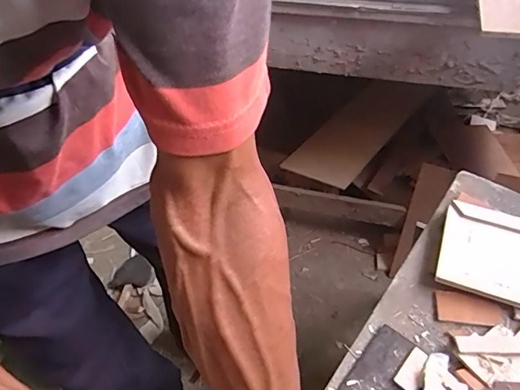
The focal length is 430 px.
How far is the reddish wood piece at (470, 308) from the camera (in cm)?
50.3
